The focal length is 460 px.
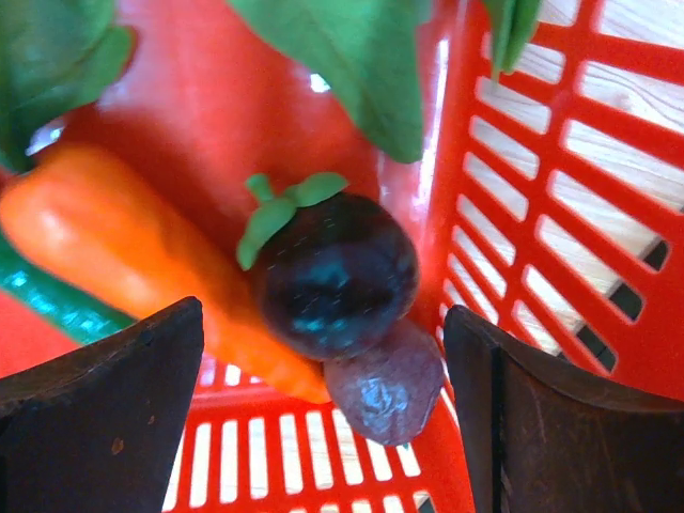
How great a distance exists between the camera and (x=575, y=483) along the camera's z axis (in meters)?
0.063

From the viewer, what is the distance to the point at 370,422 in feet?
0.664

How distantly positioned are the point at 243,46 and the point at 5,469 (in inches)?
5.62

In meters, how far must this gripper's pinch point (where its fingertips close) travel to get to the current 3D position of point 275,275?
0.023

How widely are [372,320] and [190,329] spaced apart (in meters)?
0.064

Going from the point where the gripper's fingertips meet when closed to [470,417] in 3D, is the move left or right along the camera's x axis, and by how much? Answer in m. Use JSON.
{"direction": "right", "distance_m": 0.038}

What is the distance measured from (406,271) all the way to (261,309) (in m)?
0.055

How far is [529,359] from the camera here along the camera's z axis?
93 mm

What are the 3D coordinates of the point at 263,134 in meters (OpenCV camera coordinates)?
(-0.031, -0.048, 0.178)

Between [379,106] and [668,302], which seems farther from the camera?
[379,106]

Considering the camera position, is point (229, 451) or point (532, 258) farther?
point (229, 451)

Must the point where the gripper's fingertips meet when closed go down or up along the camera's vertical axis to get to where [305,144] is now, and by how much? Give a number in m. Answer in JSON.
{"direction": "up", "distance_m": 0.062}

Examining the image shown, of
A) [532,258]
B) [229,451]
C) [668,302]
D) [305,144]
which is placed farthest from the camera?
[229,451]

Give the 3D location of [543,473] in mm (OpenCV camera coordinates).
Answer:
(32, 34, 72)

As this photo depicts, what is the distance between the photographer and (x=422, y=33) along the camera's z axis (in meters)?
0.163

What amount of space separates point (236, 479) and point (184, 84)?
176 millimetres

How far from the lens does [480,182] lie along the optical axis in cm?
17.7

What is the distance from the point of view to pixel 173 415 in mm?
120

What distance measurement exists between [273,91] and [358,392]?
129 millimetres

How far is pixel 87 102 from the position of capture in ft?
0.489

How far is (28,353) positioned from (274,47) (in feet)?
0.611

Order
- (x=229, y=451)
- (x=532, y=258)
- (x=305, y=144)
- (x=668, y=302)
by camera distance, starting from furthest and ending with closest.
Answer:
(x=229, y=451), (x=305, y=144), (x=532, y=258), (x=668, y=302)

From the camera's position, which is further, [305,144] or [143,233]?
[305,144]

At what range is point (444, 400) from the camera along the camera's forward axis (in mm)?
236

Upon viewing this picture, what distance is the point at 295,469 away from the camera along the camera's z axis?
8.83 inches

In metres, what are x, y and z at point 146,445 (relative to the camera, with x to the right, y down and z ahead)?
(-0.044, 0.043, 0.104)

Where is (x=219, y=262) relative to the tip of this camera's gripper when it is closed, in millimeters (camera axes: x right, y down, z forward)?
(-43, -15, 37)
